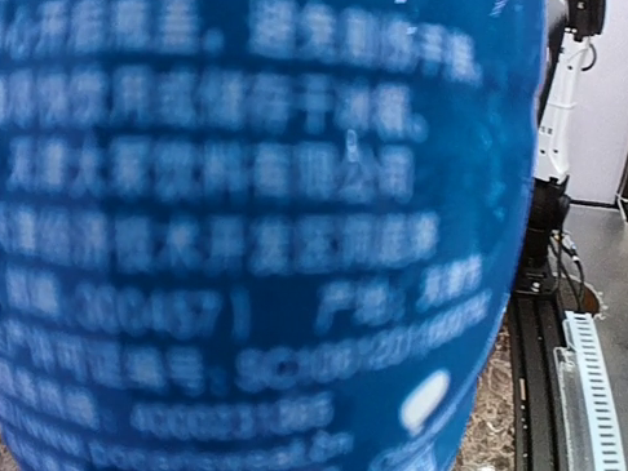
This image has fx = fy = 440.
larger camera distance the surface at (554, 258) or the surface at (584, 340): the surface at (554, 258)
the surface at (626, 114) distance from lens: 667 millimetres
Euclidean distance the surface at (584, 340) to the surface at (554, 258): 164 millimetres
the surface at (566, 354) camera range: 471 millimetres
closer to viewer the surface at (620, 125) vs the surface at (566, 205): the surface at (566, 205)
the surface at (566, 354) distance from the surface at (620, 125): 483 millimetres
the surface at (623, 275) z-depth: 588 millimetres
